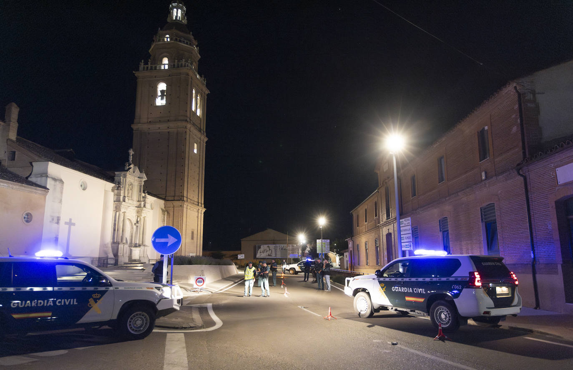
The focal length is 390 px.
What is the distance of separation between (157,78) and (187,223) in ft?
70.8

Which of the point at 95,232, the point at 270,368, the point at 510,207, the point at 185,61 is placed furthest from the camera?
the point at 185,61

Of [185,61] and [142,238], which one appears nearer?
[142,238]

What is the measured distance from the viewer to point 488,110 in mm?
16547

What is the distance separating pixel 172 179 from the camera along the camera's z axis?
54594 millimetres

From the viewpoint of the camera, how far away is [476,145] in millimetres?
17625

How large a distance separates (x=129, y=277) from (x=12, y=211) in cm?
910

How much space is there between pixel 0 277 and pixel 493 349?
29.8ft

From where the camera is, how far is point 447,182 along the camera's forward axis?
2066cm

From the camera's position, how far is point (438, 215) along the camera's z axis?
2170 centimetres

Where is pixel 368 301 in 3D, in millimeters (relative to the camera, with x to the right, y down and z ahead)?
(2362, 3347, 11297)

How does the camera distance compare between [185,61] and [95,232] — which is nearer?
[95,232]

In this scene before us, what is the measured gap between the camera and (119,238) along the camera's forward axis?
41.0 metres

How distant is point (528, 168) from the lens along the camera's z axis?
44.8 feet

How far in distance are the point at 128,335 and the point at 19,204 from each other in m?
24.4

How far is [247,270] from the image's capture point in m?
18.5

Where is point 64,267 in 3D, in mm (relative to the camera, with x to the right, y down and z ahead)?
(-4478, 1655, 7918)

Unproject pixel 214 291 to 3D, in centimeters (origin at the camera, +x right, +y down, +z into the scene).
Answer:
(-393, 580, 2142)

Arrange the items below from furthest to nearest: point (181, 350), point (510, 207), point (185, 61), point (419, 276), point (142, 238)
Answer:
point (185, 61) → point (142, 238) → point (510, 207) → point (419, 276) → point (181, 350)

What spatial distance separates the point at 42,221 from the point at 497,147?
3015cm

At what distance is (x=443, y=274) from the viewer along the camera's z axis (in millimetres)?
9438

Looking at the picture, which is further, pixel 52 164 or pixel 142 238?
pixel 142 238

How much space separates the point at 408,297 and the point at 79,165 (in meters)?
40.3
